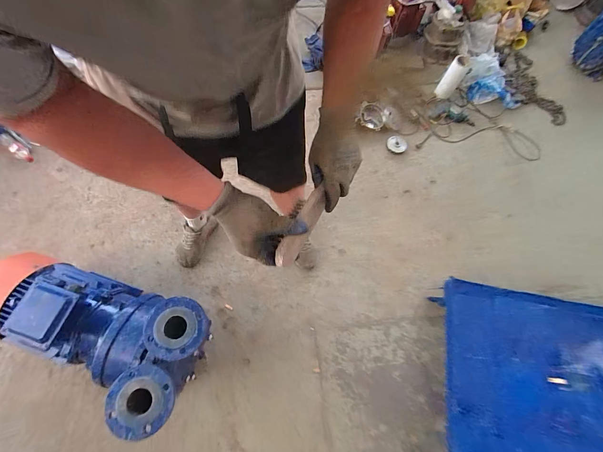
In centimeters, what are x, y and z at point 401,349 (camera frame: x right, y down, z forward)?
(42.9, 52.9, 118.9)

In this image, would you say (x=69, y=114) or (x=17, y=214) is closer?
(x=69, y=114)

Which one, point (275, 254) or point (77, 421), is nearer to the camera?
point (275, 254)

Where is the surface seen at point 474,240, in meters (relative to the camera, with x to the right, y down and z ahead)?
(0.936, 0.079, 1.503)

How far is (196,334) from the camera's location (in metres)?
0.82

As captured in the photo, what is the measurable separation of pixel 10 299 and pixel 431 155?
1.95 meters

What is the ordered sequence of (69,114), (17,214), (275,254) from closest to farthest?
1. (69,114)
2. (275,254)
3. (17,214)

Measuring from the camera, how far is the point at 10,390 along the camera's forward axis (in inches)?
42.09

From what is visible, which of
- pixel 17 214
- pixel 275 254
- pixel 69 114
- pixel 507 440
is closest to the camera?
pixel 69 114

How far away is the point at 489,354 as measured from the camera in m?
1.04

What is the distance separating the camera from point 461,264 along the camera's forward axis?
1.40 meters

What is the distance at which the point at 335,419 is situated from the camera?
108.7cm

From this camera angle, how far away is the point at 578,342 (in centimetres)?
105.0

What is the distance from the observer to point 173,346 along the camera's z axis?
80.0 centimetres

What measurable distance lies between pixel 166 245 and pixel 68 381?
63.5 cm

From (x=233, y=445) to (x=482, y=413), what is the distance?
2.965 ft

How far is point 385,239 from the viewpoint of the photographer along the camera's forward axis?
1390mm

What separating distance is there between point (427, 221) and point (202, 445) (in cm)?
138.9

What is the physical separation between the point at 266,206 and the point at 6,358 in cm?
141.6

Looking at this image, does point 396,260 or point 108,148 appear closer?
point 108,148

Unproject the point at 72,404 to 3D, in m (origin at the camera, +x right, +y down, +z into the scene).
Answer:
(-0.894, 0.698, 1.085)

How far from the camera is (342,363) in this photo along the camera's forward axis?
116.5cm

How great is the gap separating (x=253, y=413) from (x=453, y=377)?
77.0 centimetres
